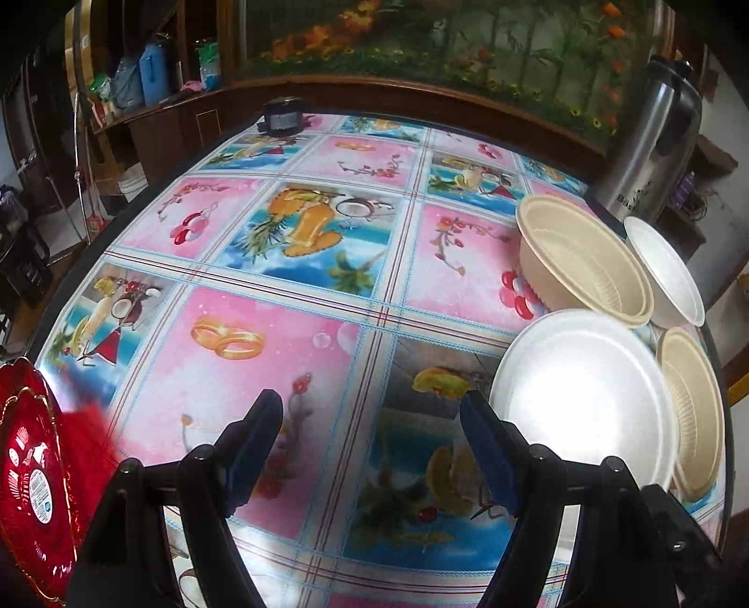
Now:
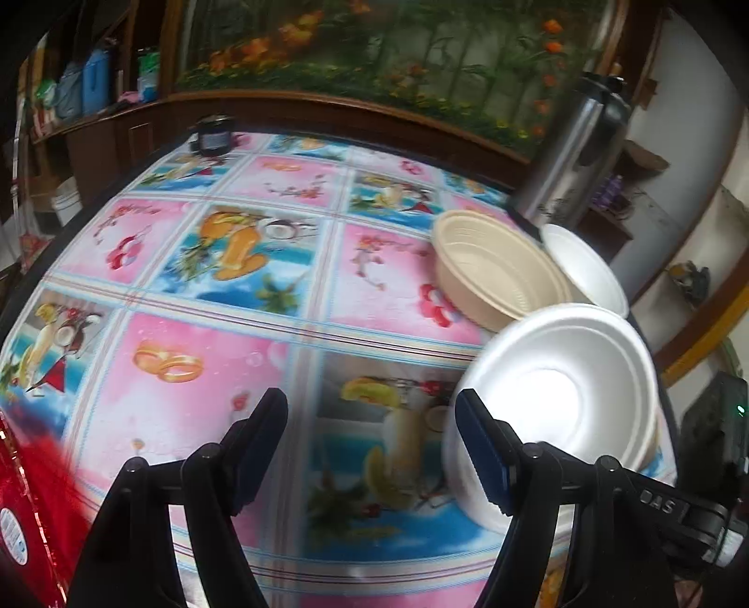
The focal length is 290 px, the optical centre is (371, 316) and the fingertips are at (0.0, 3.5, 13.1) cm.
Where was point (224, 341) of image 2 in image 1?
[289, 320]
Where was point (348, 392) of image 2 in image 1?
[419, 382]
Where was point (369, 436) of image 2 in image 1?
[438, 432]
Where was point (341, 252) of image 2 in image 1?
[420, 233]
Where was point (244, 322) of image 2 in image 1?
[313, 301]
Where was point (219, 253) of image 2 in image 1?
[289, 230]
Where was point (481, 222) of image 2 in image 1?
[565, 210]
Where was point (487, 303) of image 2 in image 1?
[574, 296]
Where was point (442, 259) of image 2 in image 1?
[528, 245]
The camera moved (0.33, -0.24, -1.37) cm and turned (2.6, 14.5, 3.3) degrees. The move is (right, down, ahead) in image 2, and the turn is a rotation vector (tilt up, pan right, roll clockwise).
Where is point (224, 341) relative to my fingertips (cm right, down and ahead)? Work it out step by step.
Match in image 1: (289, 320)
Lens distortion: too large to triangulate
Estimated depth ≈ 16.3 cm
Right of the camera ≈ -9.1 cm
Down from the camera ≈ 1.6 cm
Offset = (right, down, depth) - fingertips = (-9.1, 1.6, 16.3) - (0.0, 3.5, 13.1) = (-9.1, -1.9, 3.2) cm
Between the fingers? no
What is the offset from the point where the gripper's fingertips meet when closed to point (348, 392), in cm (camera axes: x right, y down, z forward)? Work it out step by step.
Match in image 1: (419, 382)
Lens distortion: small
Corrected for the turn = (419, 382) rotated by (-2.6, -14.5, -3.3) degrees = (349, 394)
Shift in y = 394 - 392 = 2 px, too small to triangulate
Estimated depth ≈ 16.4 cm
Right of the camera = (x - centre x) * depth / focal length = (348 - 371) * 16.4 / 290 = -1.3 cm
Down from the camera = (y - centre y) * depth / focal length = (392 - 316) * 16.4 / 290 = 4.3 cm
Offset = (right, down, depth) - fingertips = (-1.3, 4.3, 16.4) - (0.0, 3.5, 13.1) = (-1.3, 0.8, 3.3) cm
Between the fingers? no
